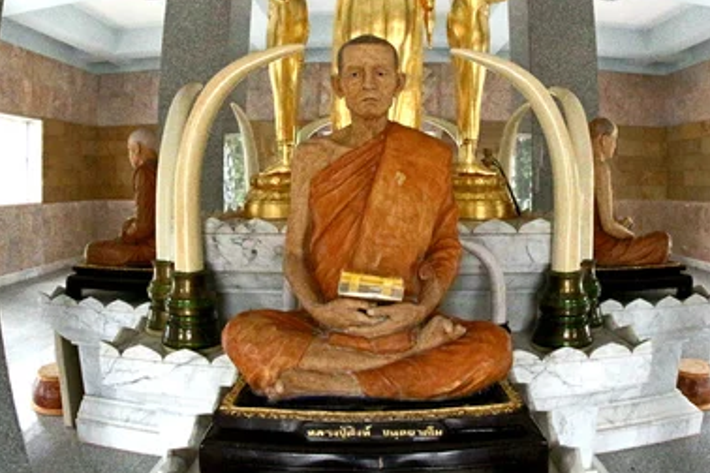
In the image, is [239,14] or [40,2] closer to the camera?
[239,14]

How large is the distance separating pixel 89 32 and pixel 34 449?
738 cm

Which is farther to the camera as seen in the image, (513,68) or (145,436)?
(145,436)

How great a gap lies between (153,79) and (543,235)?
8.57 metres

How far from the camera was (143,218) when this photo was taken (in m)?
3.74

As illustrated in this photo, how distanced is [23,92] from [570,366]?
27.7 feet

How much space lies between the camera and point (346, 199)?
77.8 inches

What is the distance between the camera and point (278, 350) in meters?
1.76

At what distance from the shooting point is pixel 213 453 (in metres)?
1.62

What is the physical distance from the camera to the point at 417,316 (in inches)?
69.9

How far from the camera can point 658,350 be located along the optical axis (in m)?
3.15

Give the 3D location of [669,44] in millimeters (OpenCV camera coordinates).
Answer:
(5032, -3071, 8595)

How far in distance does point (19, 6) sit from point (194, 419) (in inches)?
260

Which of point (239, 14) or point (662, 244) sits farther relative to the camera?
point (239, 14)

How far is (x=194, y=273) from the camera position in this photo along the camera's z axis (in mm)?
2503

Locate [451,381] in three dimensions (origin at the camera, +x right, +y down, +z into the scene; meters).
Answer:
(0.29, 0.43, 1.74)

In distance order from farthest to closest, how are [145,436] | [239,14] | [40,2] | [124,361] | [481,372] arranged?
[40,2] > [239,14] > [145,436] > [124,361] > [481,372]

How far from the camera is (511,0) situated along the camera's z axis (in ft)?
18.3

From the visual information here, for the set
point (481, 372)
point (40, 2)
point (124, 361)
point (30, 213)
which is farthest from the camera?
point (30, 213)

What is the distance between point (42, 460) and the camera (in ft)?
9.77

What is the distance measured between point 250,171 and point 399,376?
105 inches

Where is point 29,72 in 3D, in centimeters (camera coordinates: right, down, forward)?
(-460, -235, 830)

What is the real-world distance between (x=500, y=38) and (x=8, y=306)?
723cm
